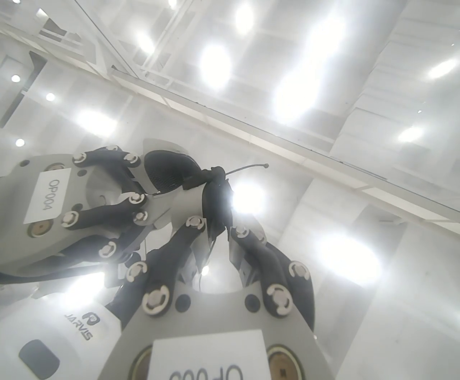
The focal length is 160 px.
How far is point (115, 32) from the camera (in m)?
4.57
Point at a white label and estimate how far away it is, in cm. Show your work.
Position in the image: (237, 355)
Edge pixels: (151, 354), (266, 354)
Apparent span = 266 - 151 = 115 px
True span ≈ 3.6 cm
Depth = focal length × true span / apparent span = 160 × 3.6 / 115 = 5.0 cm
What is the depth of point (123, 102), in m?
4.65
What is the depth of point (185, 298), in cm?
6.6
